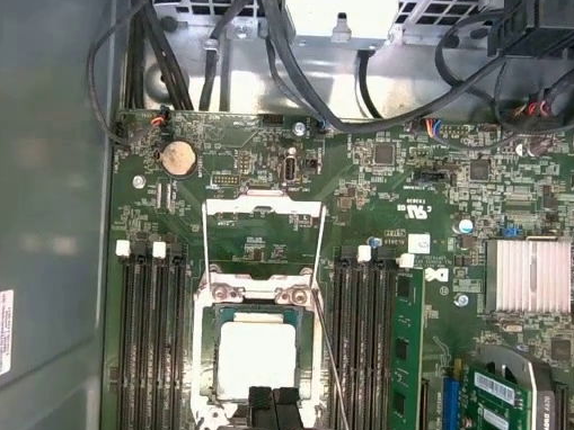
Q1. For my lab report, what is the width of the heatsink? Roughly is fine.
A1. 0.05 meters.

Q2. Which object has the greater depth, the green card or the heatsink?
A2. The heatsink.

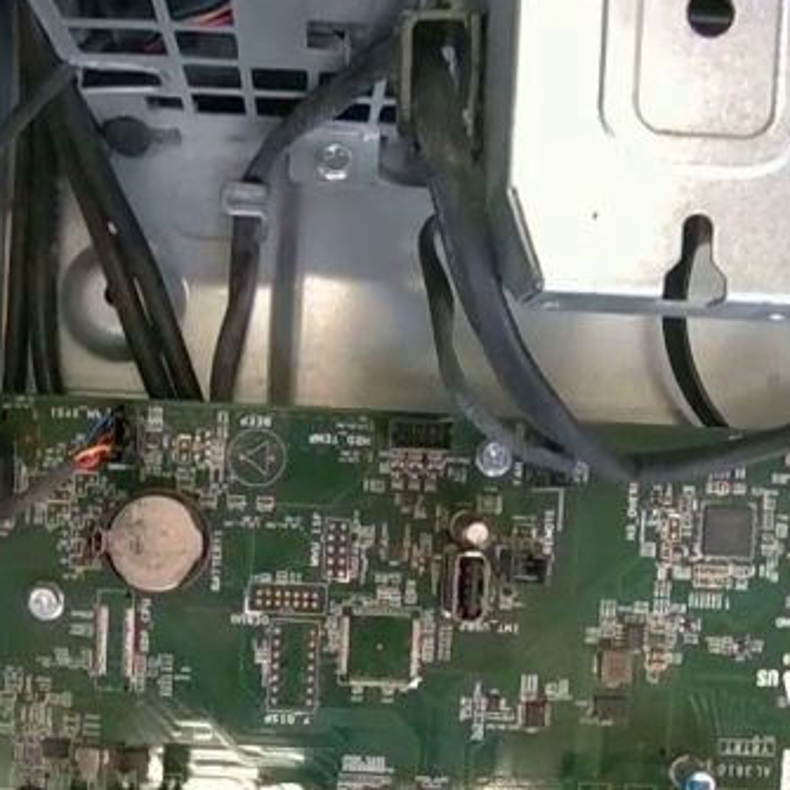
Q3. For my lab report, what is the width of the round coin battery? Roughly is fine.
A3. 0.02 meters.

